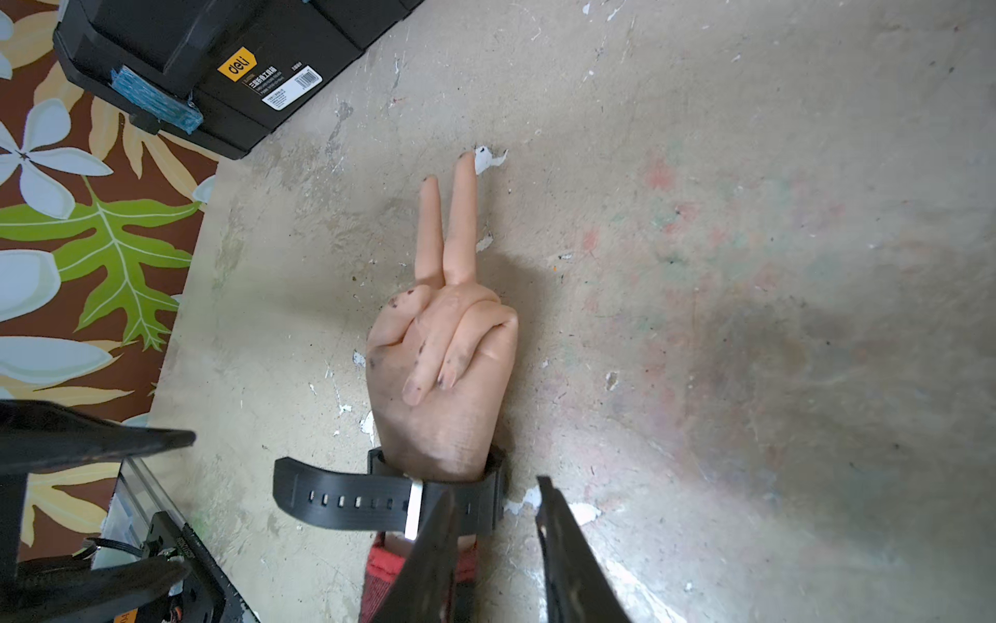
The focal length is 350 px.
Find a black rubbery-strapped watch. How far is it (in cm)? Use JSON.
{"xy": [378, 500], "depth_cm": 15.3}
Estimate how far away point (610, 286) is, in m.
0.190
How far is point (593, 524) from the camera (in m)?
0.174
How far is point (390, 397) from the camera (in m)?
0.183
